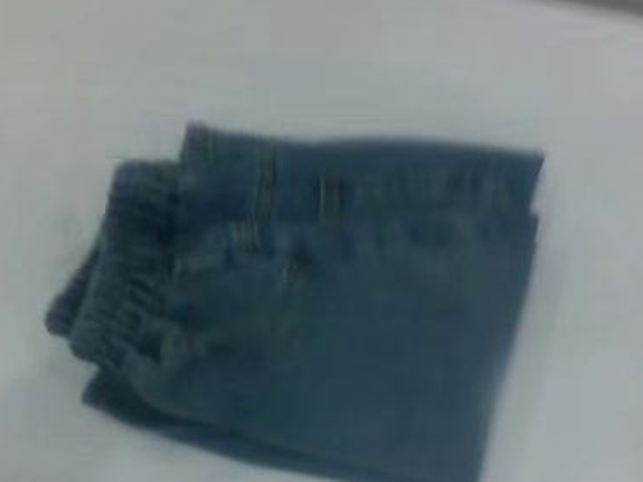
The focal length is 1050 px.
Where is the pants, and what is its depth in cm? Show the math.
Pixel: (357, 334)
Opposite edges: (95, 241), (516, 333)
Span in the image = sqrt((516 - 95)**2 + (333 - 241)**2) = 431 px
Physical span ~ 26.8 cm
Depth = focal length * physical span / span in the image = 1050 * 26.8 / 431 = 65.3 cm
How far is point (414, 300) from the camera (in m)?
0.63
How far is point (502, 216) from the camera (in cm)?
64.4
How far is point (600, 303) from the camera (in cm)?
63.8
